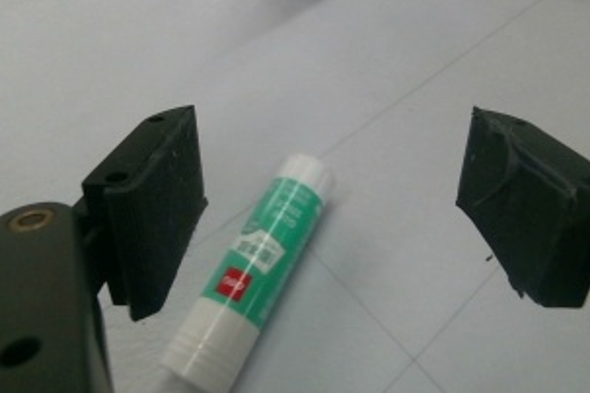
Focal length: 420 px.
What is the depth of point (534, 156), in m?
0.09
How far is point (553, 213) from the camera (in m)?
0.08
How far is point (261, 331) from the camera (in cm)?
16.3
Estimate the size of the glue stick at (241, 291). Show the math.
Real span ≈ 9.5 cm
Edges: (190, 382), (318, 159)
Span in the image = √((318 − 190)² + (382 − 159)²) = 257 px
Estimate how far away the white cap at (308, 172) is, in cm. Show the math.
Real span ≈ 2.3 cm
Edges: (285, 159), (332, 187)
Span in the image = √((332 − 285)² + (187 − 159)²) = 55 px
Distance from the camera = focal length × real span ÷ span in the image = 420 × 2.3 ÷ 55 = 17.6 cm
